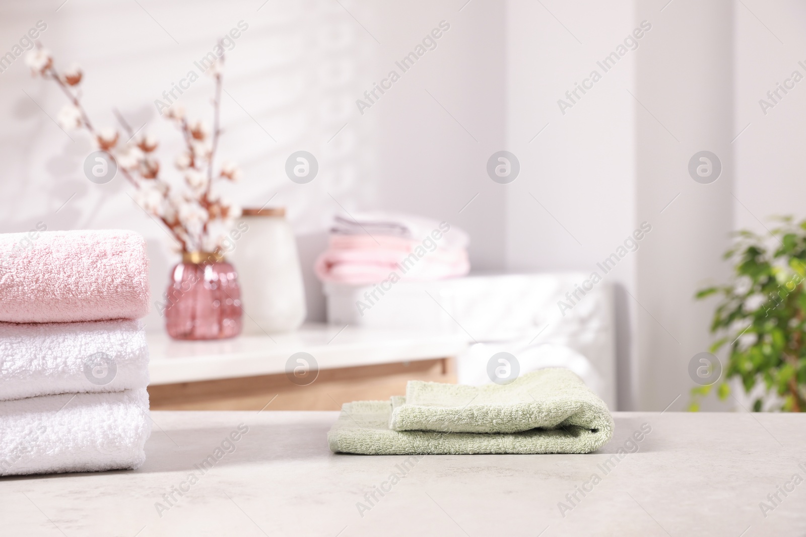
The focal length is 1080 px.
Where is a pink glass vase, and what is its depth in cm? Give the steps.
Position in the image: (203, 299)
Opposite edges: (203, 252), (203, 339)
Apparent size = 339 - 252 = 87 px
Actual size: about 14.5 cm
Depth = focal length * actual size / apparent size = 1080 * 14.5 / 87 = 180.0 cm
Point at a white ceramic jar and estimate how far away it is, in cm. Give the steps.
Position in the image: (268, 271)
Opposite edges: (260, 210), (276, 331)
Apparent size = sqrt((276 - 260)^2 + (331 - 210)^2) = 122 px
Actual size: about 21.4 cm
Depth = focal length * actual size / apparent size = 1080 * 21.4 / 122 = 189.4 cm
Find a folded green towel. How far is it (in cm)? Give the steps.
Position in the image: (479, 418)
Opposite edges: (330, 431), (608, 411)
Apparent size = sqrt((608 - 330)^2 + (431 - 411)^2) = 279 px
Actual size: about 27.4 cm
Depth = focal length * actual size / apparent size = 1080 * 27.4 / 279 = 106.1 cm
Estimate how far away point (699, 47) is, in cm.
217.3
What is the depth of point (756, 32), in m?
2.232
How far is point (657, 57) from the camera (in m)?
2.066
